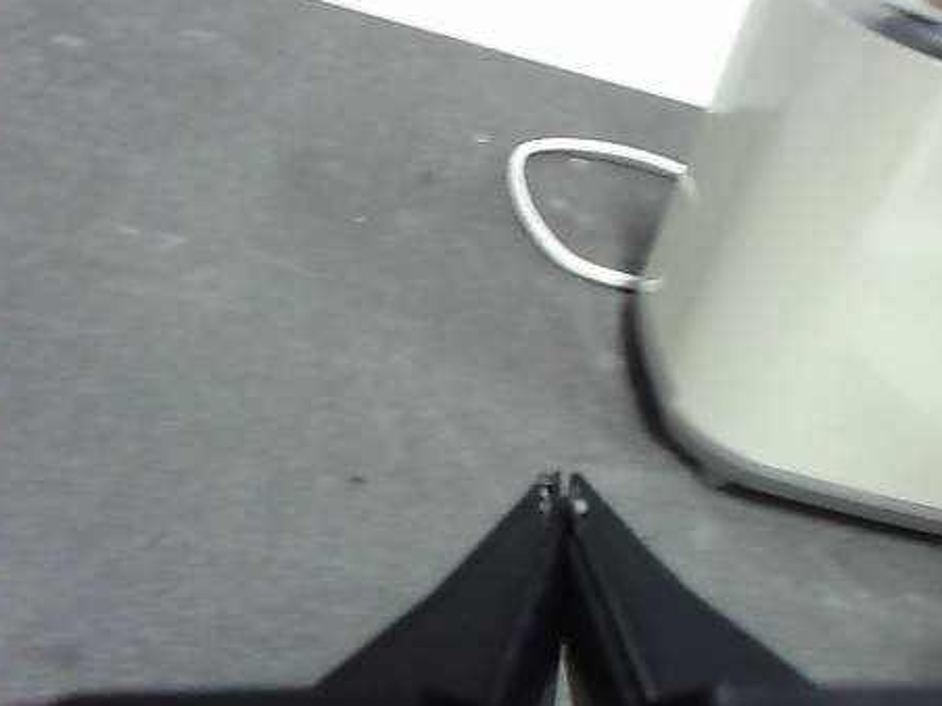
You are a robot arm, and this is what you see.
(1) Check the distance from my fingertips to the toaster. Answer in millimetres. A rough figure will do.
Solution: 209 mm
